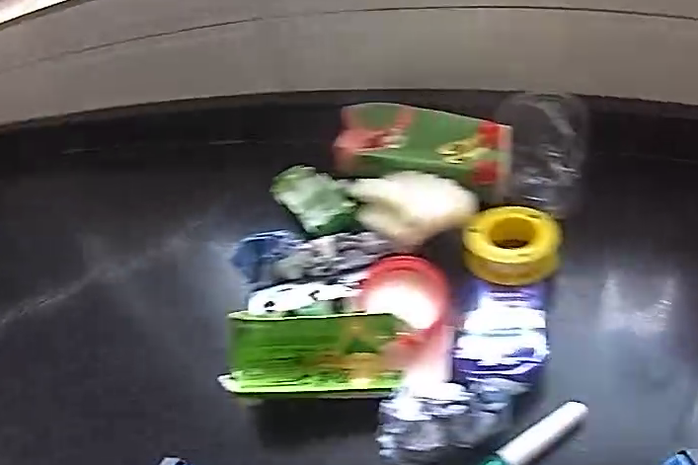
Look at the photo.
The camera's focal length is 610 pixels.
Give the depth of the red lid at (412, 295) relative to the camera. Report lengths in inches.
13.9 inches.

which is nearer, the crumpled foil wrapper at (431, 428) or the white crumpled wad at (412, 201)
The crumpled foil wrapper.

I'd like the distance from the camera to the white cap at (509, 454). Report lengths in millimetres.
301 millimetres.

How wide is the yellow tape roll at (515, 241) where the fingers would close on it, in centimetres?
5.8 centimetres.

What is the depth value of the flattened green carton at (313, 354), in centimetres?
33.9 centimetres.

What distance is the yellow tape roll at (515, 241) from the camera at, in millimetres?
381 millimetres.

